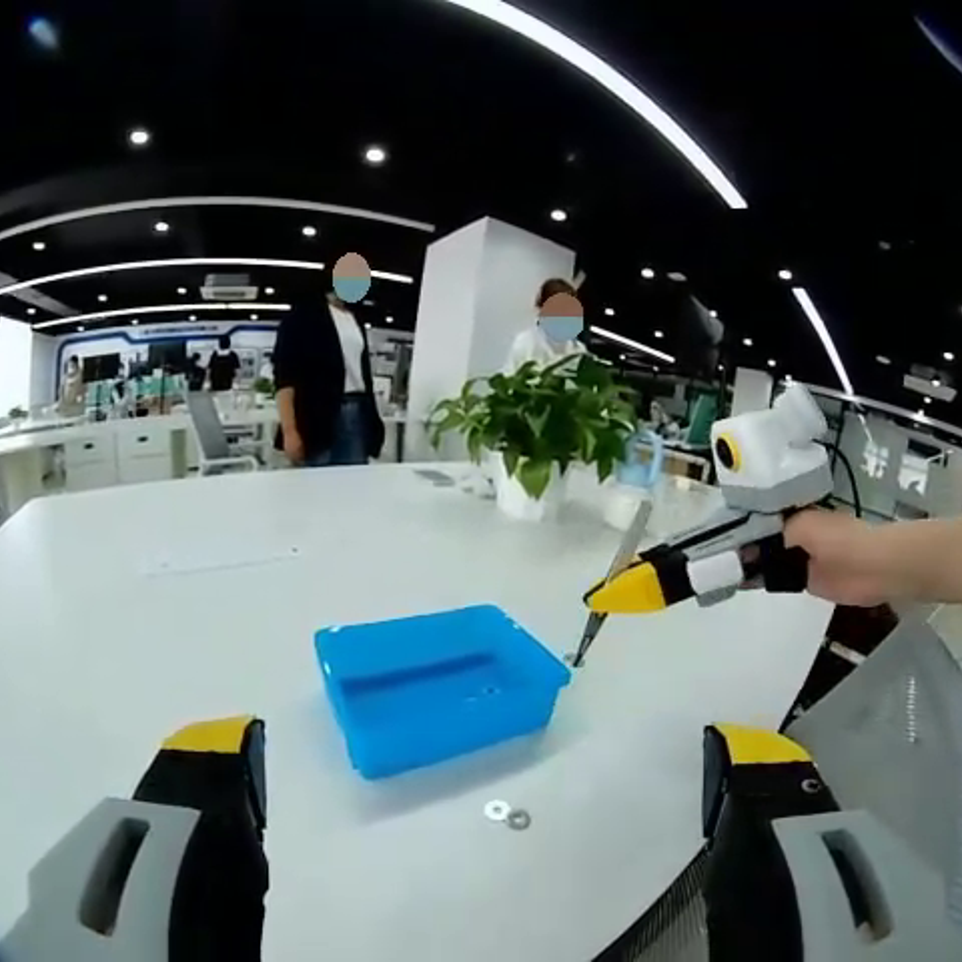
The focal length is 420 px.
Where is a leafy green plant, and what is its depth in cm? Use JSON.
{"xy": [556, 415], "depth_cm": 71.0}
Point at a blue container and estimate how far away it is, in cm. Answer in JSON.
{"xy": [427, 690], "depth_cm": 33.4}
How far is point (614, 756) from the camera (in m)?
0.278
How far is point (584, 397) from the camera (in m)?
0.725
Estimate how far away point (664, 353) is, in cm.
453.2
